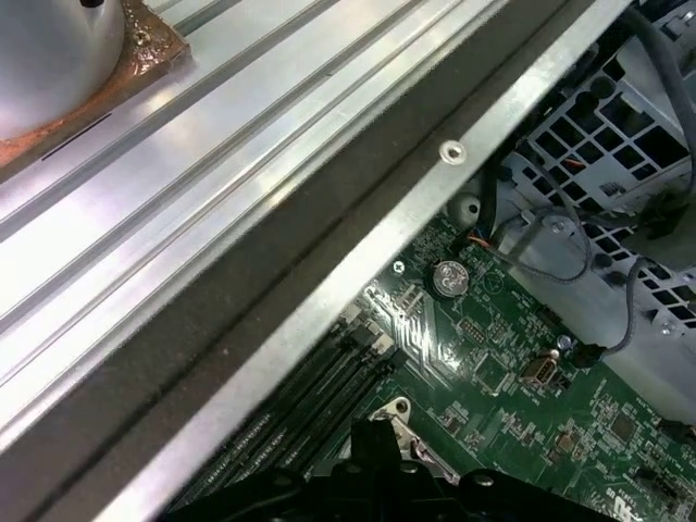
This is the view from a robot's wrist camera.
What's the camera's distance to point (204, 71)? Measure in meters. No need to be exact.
It's 0.26 m away.
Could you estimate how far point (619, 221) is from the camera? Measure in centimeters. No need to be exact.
Maybe 23 cm.
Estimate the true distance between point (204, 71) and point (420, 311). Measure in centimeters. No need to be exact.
roughly 19 cm
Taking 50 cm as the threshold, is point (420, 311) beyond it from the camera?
Nope
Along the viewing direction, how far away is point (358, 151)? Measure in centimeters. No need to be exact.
Looks like 7 cm.
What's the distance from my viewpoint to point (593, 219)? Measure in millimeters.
Point (593, 219) sits about 244 mm away.
